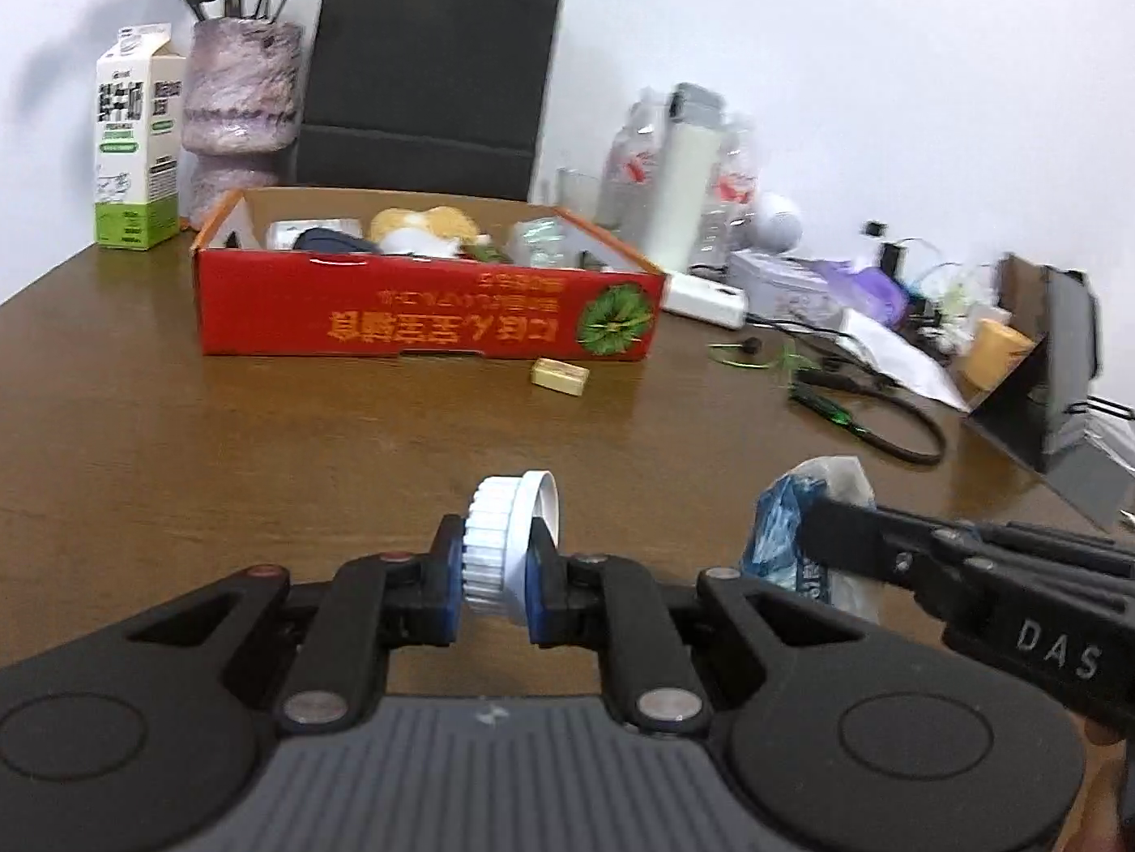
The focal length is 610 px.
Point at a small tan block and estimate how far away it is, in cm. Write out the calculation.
Pixel: (560, 376)
Edges: (531, 368), (585, 384)
Size in pixels = √((585 − 531)² + (384 − 368)²) = 56 px
Real size ≈ 3.6 cm
Depth = focal length × real size / size in pixels = 610 × 3.6 / 56 = 39.2 cm
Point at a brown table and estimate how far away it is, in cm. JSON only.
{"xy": [96, 472], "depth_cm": 24.3}
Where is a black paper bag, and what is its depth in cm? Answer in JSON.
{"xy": [428, 74], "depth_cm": 55.9}
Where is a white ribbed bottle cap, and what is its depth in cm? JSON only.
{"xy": [505, 545], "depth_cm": 12.7}
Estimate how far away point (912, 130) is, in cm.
72.2
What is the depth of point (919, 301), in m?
0.77
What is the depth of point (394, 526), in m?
0.25
